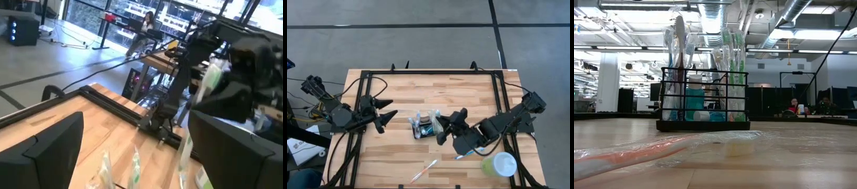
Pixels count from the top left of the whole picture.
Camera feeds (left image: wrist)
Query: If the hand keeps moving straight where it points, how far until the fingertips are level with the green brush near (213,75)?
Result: 0.184 meters.
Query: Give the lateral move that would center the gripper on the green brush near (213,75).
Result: Right by 0.132 meters.
